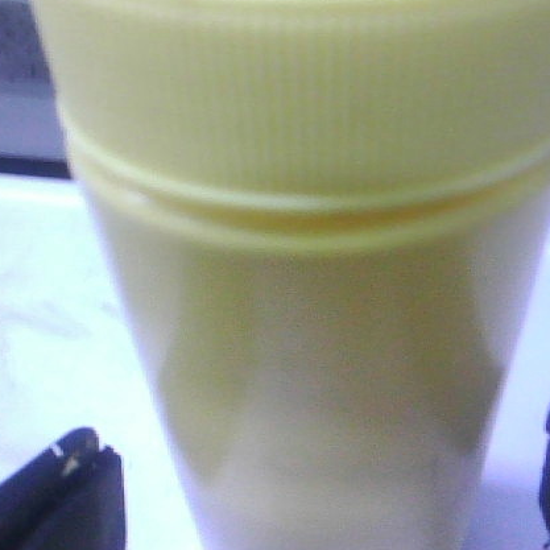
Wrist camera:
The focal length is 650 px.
TCP delta to the yellow bottle (cm): 0 left, 6 up and 2 back
